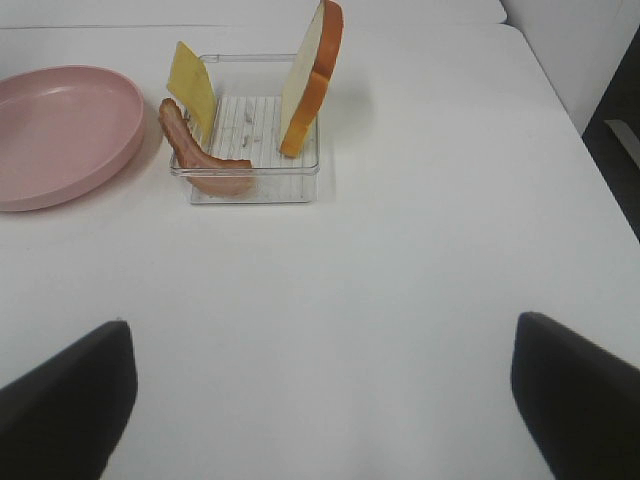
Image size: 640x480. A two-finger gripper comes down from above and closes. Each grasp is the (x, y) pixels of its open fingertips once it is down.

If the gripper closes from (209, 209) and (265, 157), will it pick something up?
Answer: Yes

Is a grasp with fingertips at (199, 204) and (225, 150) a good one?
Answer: Yes

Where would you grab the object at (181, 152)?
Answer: [[226, 205], [253, 155]]

